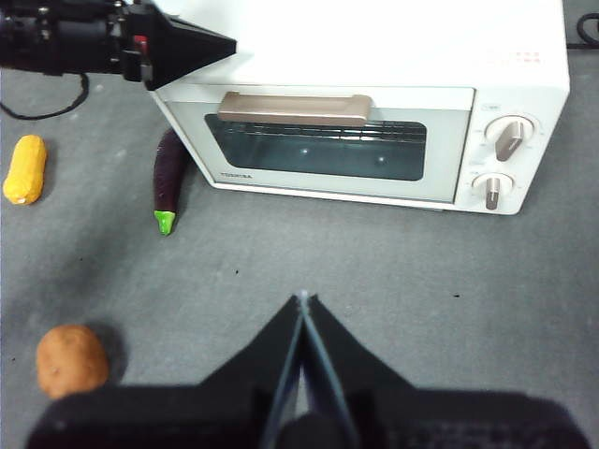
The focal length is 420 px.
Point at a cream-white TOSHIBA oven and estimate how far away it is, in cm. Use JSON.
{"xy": [425, 103], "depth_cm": 34.8}
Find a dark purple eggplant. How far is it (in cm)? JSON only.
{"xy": [171, 163], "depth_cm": 56.5}
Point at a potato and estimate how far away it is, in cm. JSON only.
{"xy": [71, 355], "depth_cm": 42.3}
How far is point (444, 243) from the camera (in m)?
0.480
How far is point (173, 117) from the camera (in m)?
0.437
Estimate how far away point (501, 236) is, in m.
0.474
